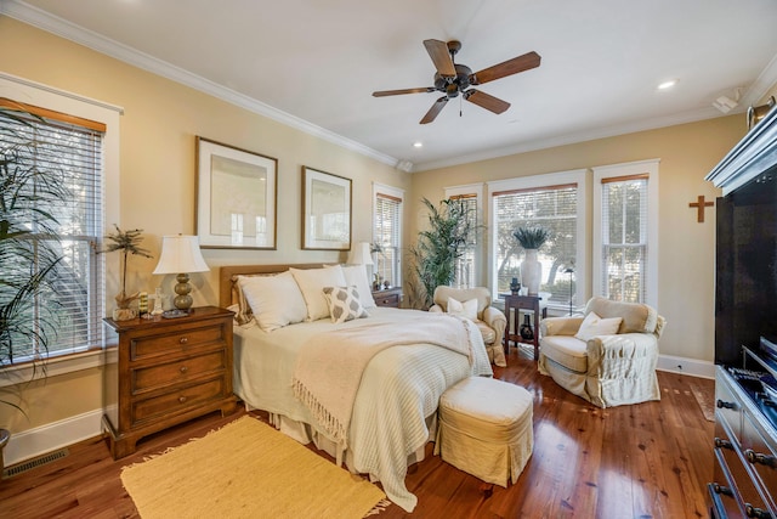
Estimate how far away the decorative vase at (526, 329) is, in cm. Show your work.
Edges: (525, 314), (531, 341)
Physical size ≈ 37.6 cm
Size in the image = √((531 − 525)² + (341 − 314)²) = 28 px
Focal length ≈ 310 px
Depth = focal length × physical size / size in the image = 310 × 37.6 / 28 = 416.3 cm
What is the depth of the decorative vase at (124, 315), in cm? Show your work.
Edges: (113, 315), (137, 314)
Physical size ≈ 17.5 cm
Size in the image = √((137 − 113)² + (315 − 314)²) = 24 px
Depth = focal length × physical size / size in the image = 310 × 17.5 / 24 = 226.0 cm
